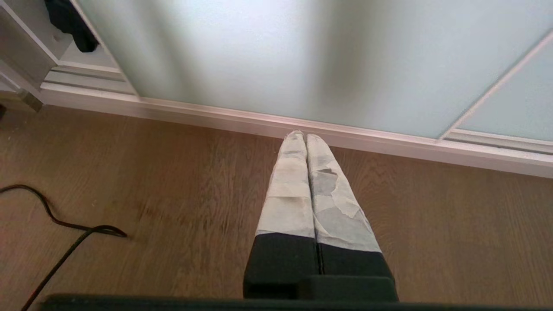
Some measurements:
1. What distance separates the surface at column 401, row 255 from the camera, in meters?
0.73 meters.
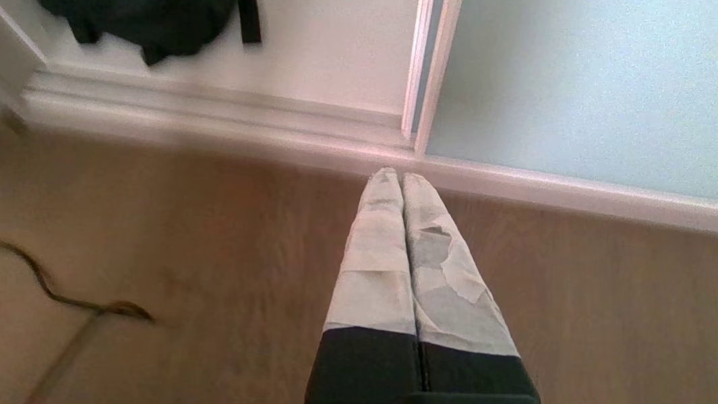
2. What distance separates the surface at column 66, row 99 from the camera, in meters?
0.89 meters.
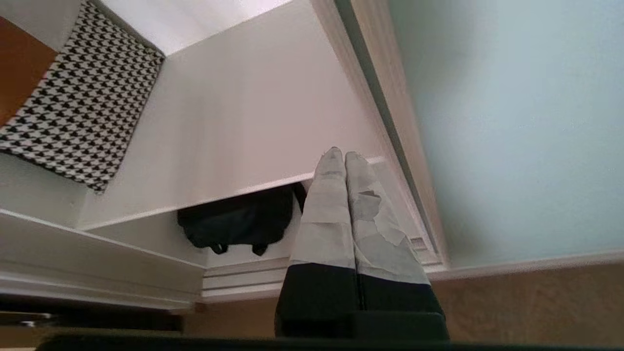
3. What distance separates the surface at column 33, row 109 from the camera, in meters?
0.61 meters.
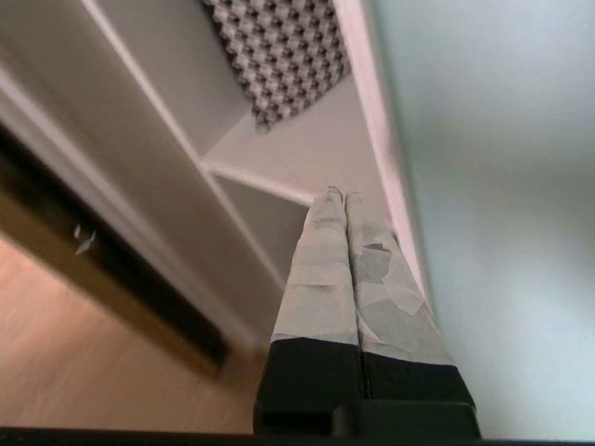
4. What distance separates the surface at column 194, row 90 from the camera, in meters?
0.55 meters.
